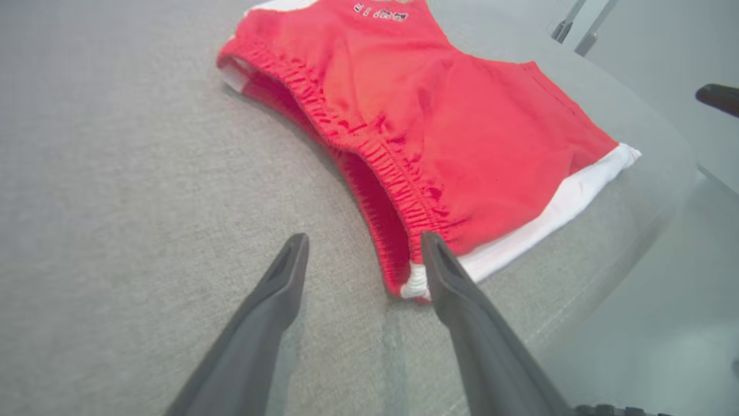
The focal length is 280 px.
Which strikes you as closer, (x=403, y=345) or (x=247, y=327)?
(x=247, y=327)

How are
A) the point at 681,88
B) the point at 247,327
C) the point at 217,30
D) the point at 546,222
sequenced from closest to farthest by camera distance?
the point at 247,327 → the point at 546,222 → the point at 217,30 → the point at 681,88

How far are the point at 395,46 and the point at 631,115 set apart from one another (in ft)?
1.162

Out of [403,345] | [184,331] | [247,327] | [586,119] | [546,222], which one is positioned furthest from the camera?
[586,119]

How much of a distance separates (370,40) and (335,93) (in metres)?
0.113

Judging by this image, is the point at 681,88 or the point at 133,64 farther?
the point at 681,88

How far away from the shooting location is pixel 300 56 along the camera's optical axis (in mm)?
180

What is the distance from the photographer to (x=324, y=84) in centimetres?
18.2

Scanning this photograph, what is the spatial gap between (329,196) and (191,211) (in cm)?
6.9

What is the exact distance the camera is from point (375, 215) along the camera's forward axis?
6.21 inches

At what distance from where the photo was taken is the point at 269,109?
0.609 feet

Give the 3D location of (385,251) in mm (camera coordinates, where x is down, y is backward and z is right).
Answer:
(16, -149, 9)

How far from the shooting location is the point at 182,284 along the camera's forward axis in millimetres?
119

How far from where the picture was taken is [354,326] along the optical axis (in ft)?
0.440

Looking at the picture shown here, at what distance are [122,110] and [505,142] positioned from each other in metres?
0.260

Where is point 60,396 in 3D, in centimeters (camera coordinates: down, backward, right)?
(6.1, -9.1, -10.8)

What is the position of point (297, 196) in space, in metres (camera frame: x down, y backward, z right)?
(-0.013, -0.156, -0.040)

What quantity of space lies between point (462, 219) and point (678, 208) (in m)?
0.305

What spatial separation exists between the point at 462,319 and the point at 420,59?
0.824ft

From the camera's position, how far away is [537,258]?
0.190 m

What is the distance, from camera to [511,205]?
17.2 cm

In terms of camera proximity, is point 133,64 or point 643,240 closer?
point 133,64

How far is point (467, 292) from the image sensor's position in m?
0.078
